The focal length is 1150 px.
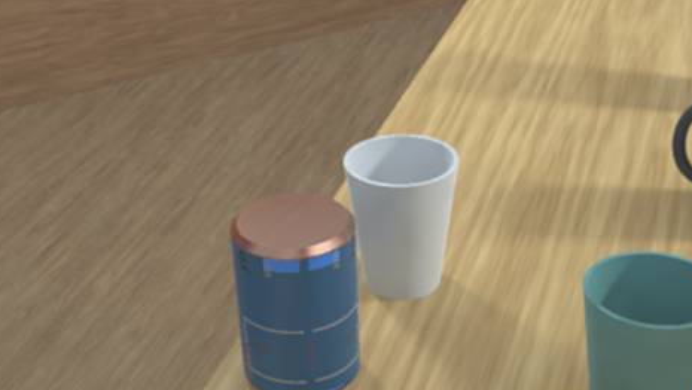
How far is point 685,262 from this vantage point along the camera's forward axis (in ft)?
2.131

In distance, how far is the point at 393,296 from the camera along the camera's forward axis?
0.793m

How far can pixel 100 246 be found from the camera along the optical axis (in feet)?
8.434

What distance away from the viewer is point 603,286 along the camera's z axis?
0.656m

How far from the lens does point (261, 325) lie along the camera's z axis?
674 millimetres

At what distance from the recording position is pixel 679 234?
85.7 centimetres

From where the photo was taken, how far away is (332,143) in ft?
9.790
